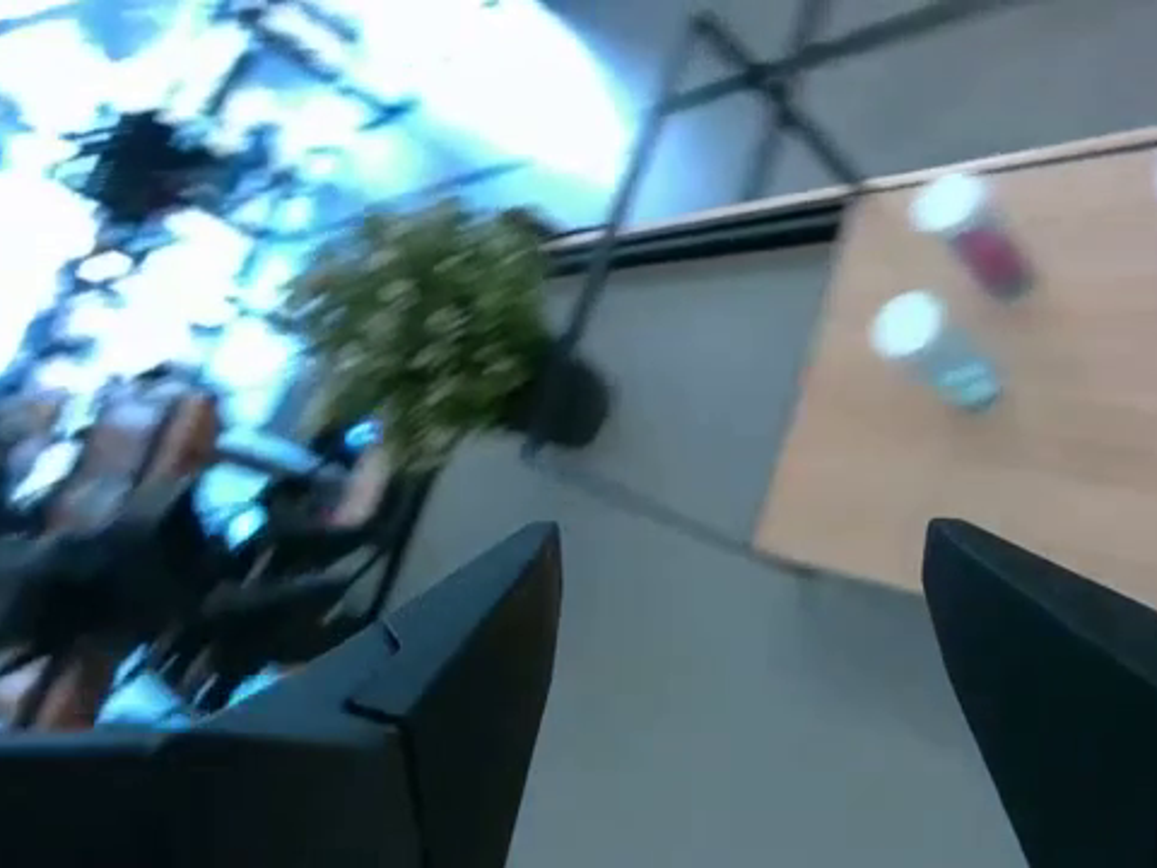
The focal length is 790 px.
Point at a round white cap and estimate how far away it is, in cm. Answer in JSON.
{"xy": [909, 321], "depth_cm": 28.7}
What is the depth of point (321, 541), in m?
0.578
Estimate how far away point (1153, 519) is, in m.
0.270
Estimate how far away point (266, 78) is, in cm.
242.9
